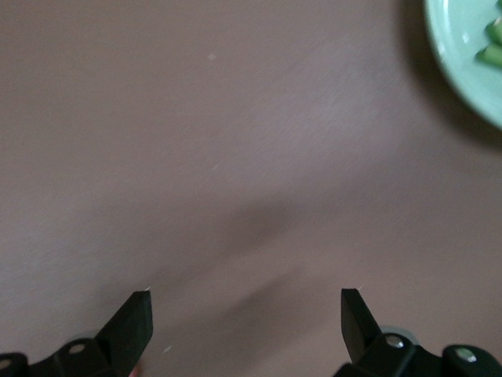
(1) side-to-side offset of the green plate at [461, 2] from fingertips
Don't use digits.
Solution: Fifteen centimetres to the right.
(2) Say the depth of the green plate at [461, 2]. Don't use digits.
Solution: Twenty-two centimetres.
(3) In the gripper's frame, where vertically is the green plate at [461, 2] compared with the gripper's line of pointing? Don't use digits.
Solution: Seventeen centimetres up.
